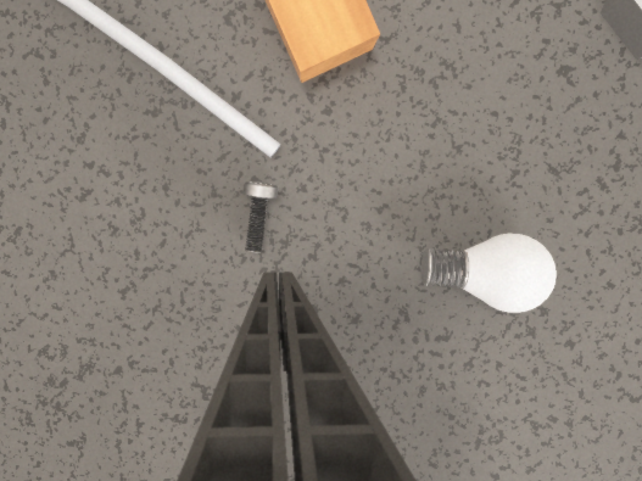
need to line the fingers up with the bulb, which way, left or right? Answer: right
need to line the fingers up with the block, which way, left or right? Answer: right
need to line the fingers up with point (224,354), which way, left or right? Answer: left
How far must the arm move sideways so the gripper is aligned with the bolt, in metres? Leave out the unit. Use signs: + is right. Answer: -0.006
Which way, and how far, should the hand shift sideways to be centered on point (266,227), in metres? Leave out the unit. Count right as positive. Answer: -0.003
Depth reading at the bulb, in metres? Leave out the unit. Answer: 0.160
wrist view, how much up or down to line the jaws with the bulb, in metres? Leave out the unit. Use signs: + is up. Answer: +0.007
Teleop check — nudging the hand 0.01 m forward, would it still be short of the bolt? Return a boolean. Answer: True
